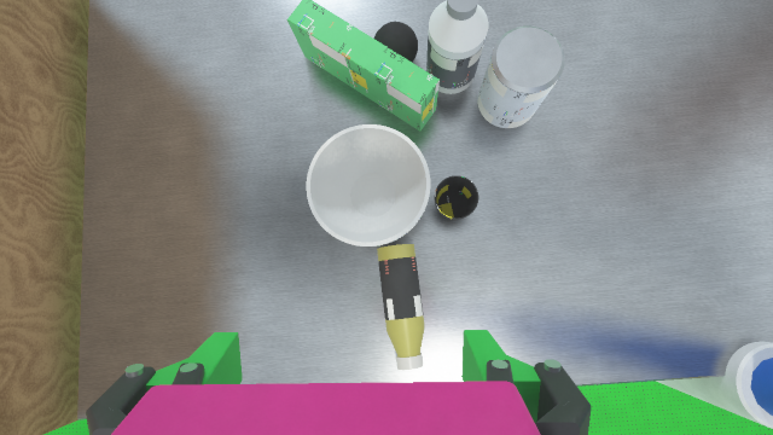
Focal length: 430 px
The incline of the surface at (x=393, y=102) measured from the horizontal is 90 degrees.
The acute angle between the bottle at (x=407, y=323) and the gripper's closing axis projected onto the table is 84 degrees.
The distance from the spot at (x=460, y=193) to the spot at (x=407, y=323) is 17.0 centimetres.
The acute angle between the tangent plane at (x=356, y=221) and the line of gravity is 51 degrees.
